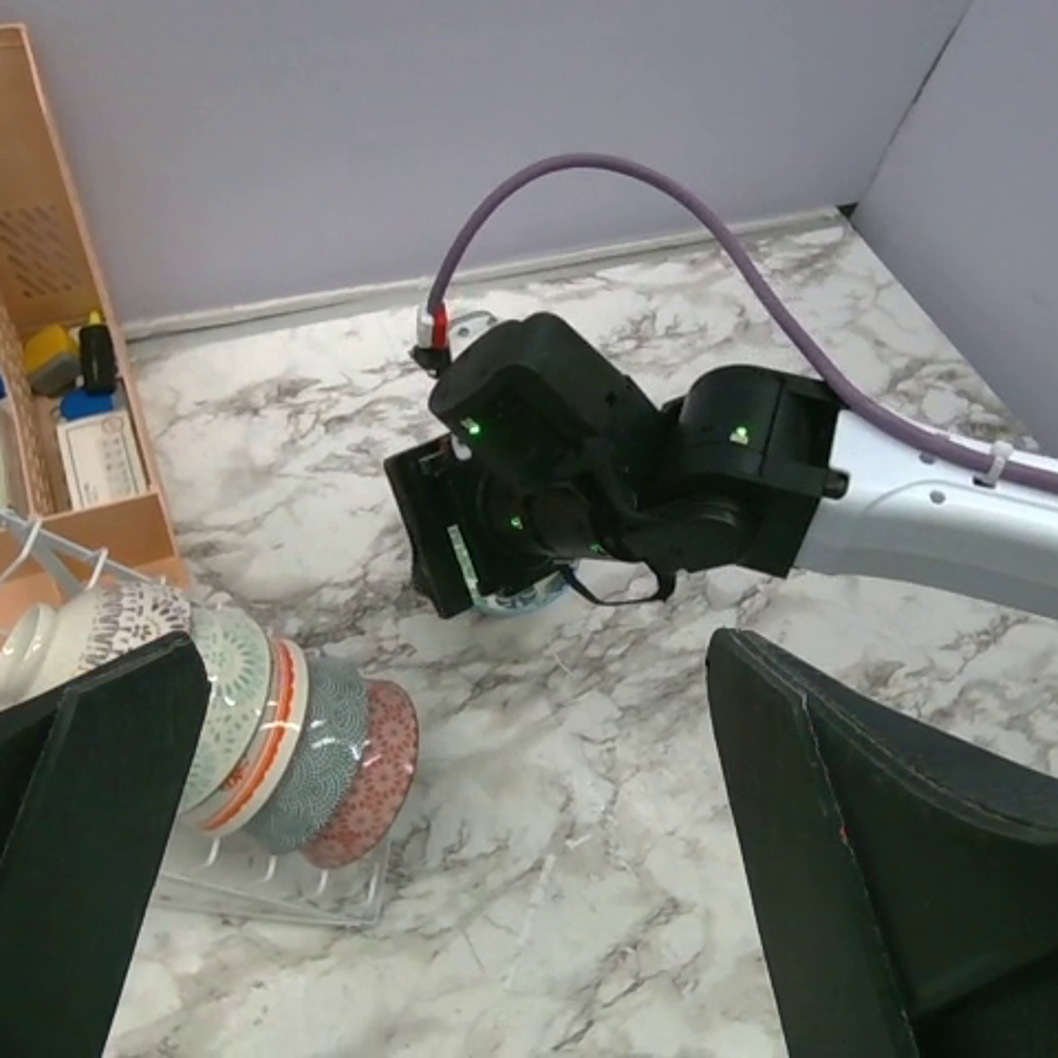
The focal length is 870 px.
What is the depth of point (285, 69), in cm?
65.3
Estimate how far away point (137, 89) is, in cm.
62.5
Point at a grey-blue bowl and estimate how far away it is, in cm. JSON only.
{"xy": [316, 783], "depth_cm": 45.5}
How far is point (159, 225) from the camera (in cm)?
71.9
